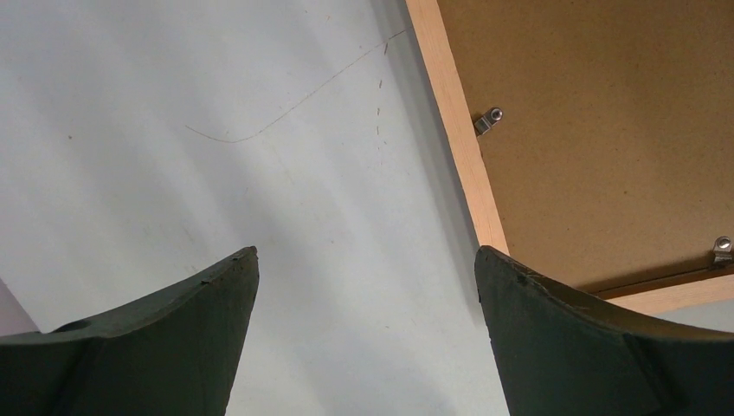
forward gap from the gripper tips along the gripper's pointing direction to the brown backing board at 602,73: 9.4 centimeters
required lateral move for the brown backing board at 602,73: right
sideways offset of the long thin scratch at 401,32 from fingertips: right: 2.0 centimeters
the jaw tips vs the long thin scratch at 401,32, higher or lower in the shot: lower
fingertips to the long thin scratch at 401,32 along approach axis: 12.8 centimeters
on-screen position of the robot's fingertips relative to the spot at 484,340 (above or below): above
